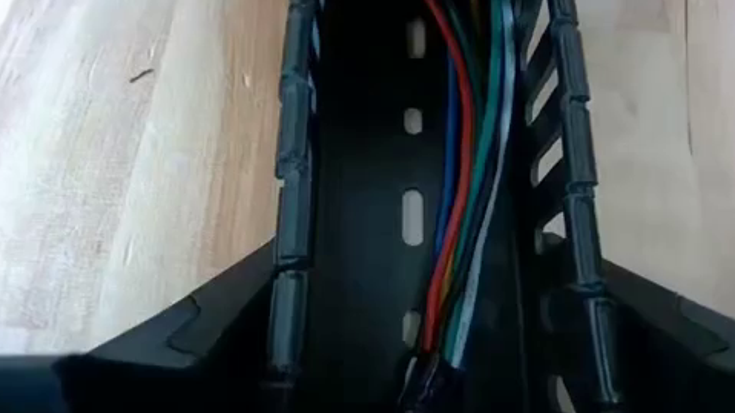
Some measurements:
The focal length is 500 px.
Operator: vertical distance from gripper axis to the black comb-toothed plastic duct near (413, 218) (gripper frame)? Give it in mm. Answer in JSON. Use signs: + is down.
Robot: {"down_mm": -7}
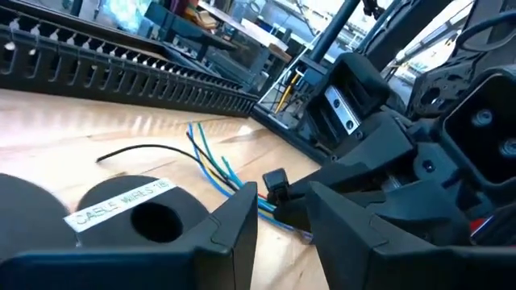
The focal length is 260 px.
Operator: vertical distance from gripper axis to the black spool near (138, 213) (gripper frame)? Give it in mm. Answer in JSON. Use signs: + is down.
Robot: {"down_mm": 20}
